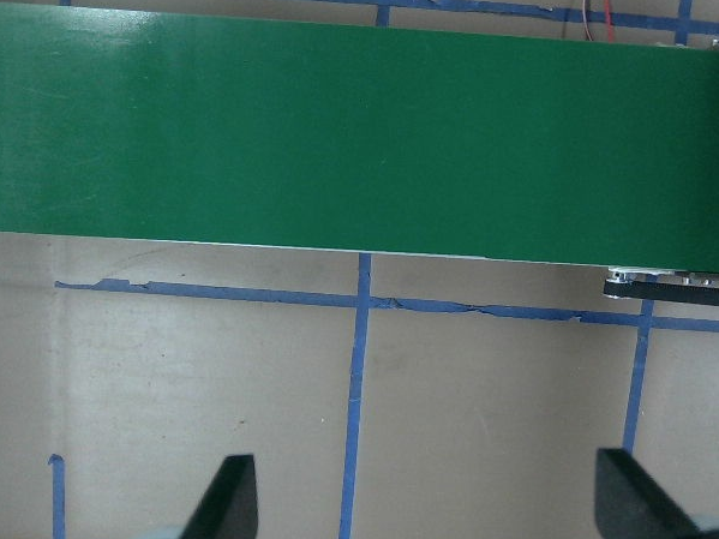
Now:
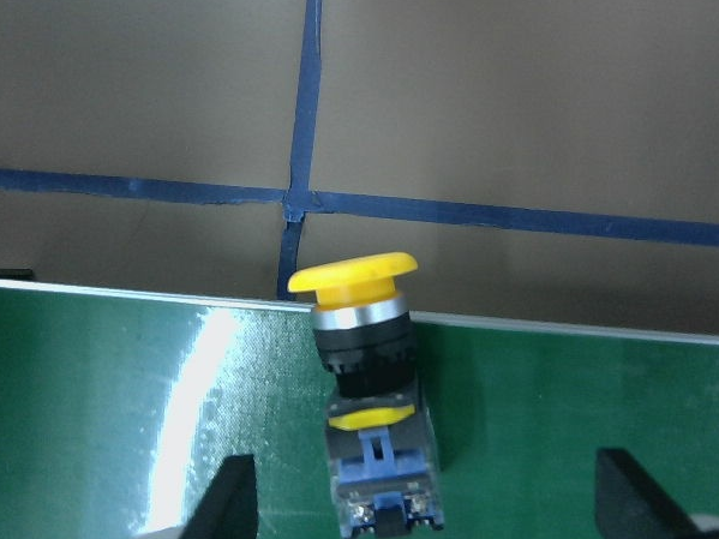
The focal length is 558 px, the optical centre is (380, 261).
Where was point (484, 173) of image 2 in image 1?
out of view
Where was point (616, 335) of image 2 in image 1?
[207, 19]
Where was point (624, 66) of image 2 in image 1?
out of view
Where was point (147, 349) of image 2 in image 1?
out of view
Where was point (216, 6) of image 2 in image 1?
out of view
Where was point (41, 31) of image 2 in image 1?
out of view
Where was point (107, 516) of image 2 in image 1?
out of view
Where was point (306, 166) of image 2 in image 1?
out of view
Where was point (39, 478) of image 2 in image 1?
out of view
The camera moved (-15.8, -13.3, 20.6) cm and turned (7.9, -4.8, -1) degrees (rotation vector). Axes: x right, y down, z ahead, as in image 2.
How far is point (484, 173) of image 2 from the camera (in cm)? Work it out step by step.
Match in image 1: out of view, so can't triangulate
Depth ~ 25.8 cm
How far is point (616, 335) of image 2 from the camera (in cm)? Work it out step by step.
Match in image 1: (207, 19)
Lens distortion: small
Corrected for the turn = (207, 19) rotated by (-7.9, 4.8, 1) degrees = (267, 107)
Shift in x = 267 - 616 = -349 px
Pixels from centre = 267 - 380 = -113 px
Depth = (focal length * move right - pixels from centre * move ahead) / shift = (558 * (-15.8) - (-113) * 20.6) / (-349) = (-8816.4 - (-2327.8)) / (-349) = -6488.6 / (-349) = 18.6 cm
